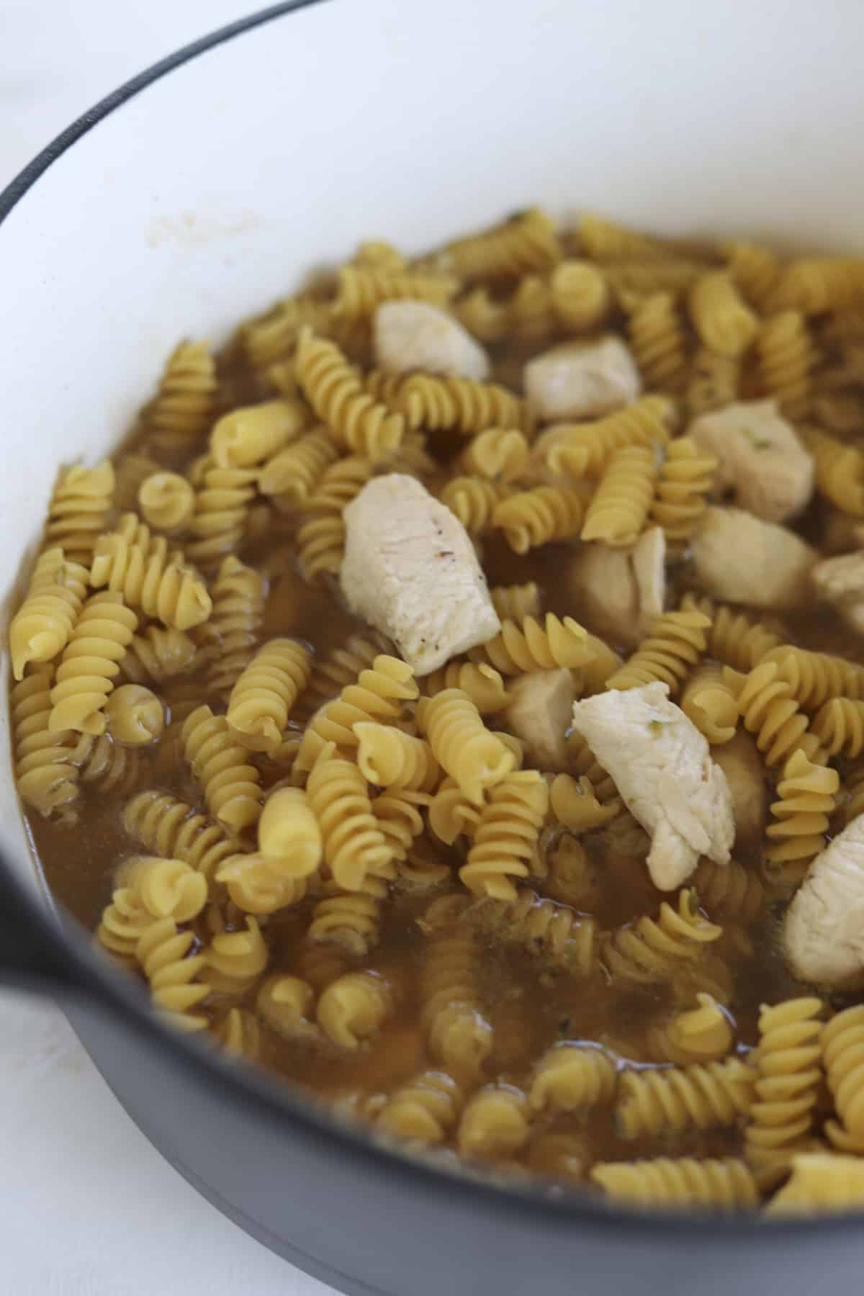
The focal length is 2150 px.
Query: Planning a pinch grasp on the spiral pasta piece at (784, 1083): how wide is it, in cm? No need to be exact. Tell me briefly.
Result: The spiral pasta piece at (784, 1083) measures 1 centimetre across.
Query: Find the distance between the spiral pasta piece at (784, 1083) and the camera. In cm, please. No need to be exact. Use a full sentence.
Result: The distance between the lens and the spiral pasta piece at (784, 1083) is 38 centimetres.
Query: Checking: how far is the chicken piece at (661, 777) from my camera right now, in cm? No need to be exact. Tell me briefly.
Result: The depth of the chicken piece at (661, 777) is 41 centimetres.
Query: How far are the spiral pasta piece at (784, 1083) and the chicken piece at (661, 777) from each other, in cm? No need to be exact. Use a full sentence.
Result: The spiral pasta piece at (784, 1083) and the chicken piece at (661, 777) sit about 7 centimetres from each other.
